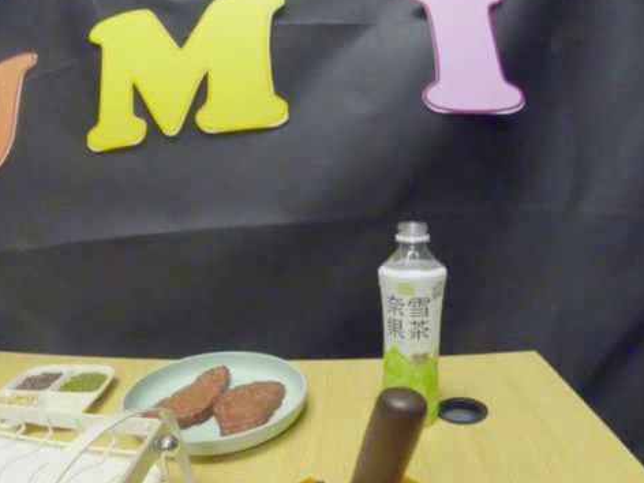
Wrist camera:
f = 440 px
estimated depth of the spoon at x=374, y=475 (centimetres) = 10
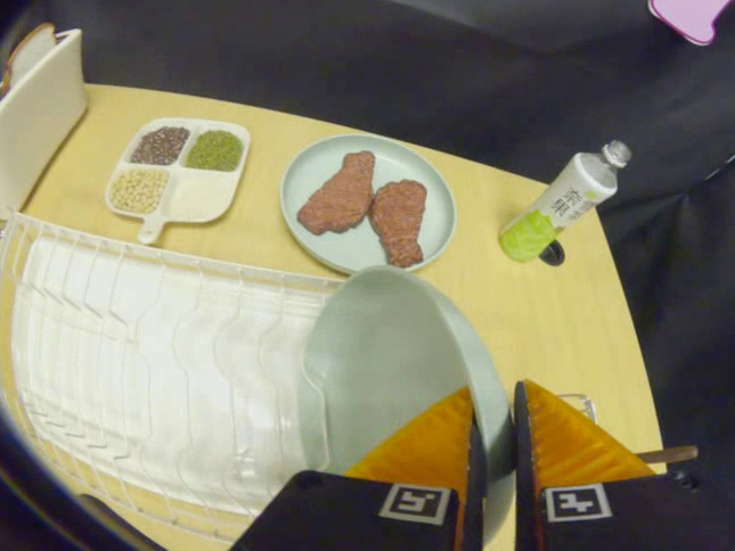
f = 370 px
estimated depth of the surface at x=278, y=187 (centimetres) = 43
